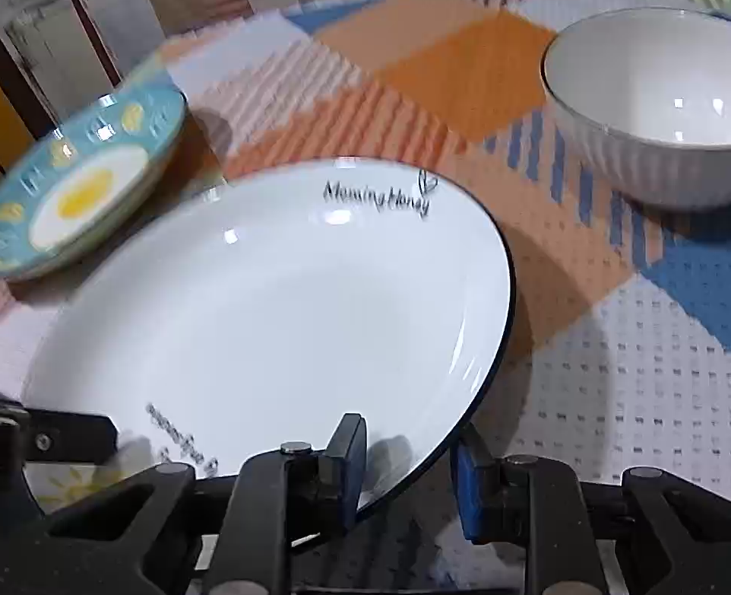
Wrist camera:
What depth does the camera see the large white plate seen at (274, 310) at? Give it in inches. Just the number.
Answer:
8.7
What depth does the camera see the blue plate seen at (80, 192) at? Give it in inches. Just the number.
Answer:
15.3
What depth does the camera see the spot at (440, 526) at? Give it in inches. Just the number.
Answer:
6.8
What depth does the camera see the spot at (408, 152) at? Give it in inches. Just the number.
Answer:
11.9
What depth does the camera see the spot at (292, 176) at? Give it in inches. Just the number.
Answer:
9.5
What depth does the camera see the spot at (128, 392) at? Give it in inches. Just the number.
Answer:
8.3
